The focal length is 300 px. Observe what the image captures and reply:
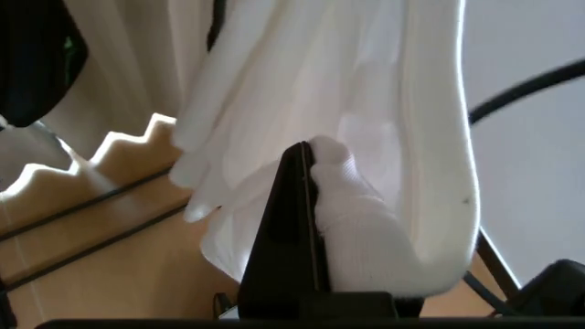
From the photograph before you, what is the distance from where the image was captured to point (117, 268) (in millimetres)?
1072

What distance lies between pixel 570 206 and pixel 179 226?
1.412 metres

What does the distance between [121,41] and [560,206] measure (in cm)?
151.7

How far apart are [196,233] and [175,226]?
0.089 meters

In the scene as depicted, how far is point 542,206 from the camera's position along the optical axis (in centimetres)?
110.8

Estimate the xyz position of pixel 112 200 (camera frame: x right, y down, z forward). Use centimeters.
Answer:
(-67.8, 14.5, 114.3)

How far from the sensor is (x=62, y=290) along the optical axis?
3.310 feet

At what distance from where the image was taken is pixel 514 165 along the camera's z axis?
1.143 m

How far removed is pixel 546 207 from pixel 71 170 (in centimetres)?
178.8

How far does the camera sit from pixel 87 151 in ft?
3.596

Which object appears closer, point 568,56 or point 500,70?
point 568,56

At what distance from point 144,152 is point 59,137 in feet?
1.122

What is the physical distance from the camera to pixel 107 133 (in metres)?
1.170

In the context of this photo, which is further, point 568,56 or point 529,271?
point 529,271

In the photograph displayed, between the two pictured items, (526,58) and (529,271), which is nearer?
(526,58)

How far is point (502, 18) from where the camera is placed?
1.020 m

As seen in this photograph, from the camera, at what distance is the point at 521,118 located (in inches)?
41.88

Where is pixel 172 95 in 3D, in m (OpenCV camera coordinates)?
(-0.424, -0.243, 1.079)

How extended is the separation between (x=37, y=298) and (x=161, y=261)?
383mm

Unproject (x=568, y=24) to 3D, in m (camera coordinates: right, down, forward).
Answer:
(0.816, -0.406, 0.883)

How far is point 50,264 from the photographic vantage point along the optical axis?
1.022m
